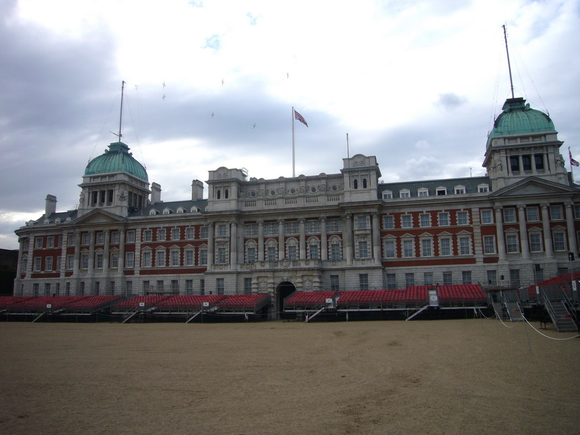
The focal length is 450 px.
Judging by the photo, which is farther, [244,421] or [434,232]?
[434,232]

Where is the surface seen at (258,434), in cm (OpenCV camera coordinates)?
(-77, 531, 1109)

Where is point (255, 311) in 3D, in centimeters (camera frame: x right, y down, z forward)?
(-363, 999, 4791)

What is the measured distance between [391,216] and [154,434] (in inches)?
1842

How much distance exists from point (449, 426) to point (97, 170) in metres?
66.0

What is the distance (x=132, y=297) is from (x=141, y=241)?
8507 millimetres

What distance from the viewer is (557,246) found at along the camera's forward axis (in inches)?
1946

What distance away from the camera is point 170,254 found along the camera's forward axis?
62.2 meters

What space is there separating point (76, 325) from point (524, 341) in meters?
40.8

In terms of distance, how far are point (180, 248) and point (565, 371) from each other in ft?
169

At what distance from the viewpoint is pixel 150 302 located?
174ft

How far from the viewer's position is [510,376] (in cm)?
1630

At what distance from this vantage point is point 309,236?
186ft

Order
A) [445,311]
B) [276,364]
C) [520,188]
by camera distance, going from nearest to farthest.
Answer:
[276,364], [445,311], [520,188]

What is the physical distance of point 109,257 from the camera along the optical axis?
64125 millimetres

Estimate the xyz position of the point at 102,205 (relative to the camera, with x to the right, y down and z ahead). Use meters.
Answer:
(-27.48, -1.70, 66.19)

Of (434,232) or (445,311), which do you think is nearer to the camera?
(445,311)

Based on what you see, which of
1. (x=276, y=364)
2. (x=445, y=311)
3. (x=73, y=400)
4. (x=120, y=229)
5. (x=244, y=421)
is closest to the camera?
(x=244, y=421)

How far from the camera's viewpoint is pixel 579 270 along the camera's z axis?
47.4 m

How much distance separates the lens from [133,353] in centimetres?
2388

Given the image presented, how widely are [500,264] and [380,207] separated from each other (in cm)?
1470

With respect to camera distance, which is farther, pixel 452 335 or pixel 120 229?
pixel 120 229

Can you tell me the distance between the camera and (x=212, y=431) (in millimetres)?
11289
